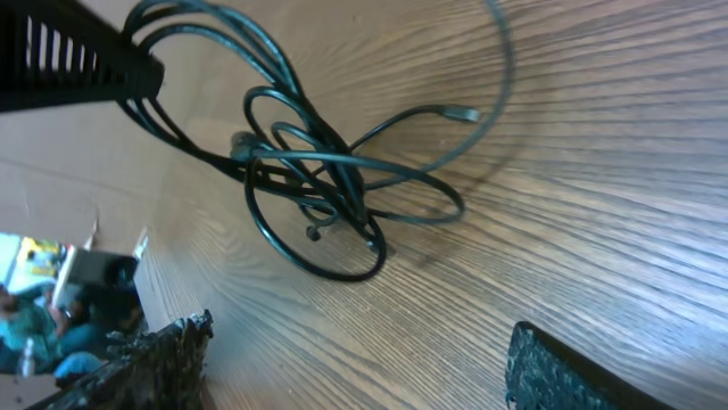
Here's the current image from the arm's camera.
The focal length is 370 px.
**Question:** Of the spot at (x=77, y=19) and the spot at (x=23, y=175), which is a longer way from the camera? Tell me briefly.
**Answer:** That's the spot at (x=23, y=175).

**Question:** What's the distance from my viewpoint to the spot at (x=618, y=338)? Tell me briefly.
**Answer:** Estimated at 6.9 inches.

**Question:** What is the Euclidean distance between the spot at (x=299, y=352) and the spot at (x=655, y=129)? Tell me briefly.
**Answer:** ~12.6 inches

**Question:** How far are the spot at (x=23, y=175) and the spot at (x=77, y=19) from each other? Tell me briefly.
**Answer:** Roughly 32.5 inches in a straight line.

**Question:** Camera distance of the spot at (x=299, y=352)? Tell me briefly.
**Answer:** It's roughly 13.8 inches from the lens.

